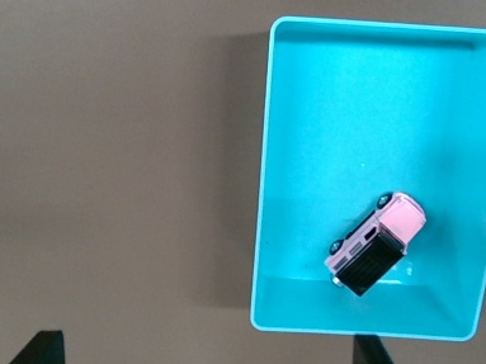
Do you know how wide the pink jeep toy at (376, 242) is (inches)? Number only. 2.4
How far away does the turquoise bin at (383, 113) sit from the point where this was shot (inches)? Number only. 21.7
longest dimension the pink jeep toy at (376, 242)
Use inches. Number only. 5.0
